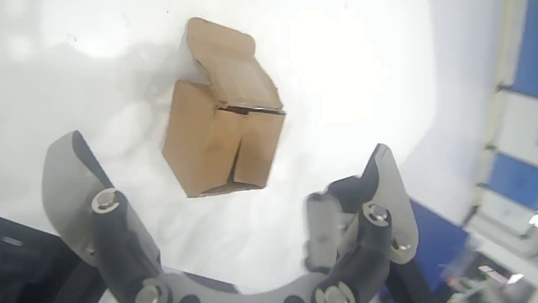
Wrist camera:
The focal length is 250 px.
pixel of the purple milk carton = no purple milk carton in this image
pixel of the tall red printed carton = not in the image
